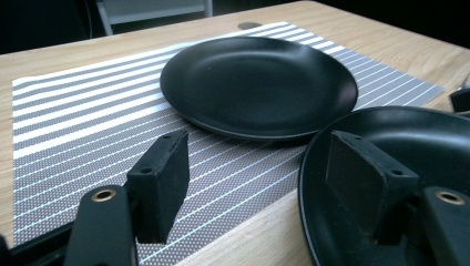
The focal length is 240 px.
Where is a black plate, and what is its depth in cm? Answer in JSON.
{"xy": [259, 89], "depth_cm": 27.8}
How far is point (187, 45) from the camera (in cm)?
38.2
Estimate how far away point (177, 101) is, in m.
0.231
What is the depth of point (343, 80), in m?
0.270
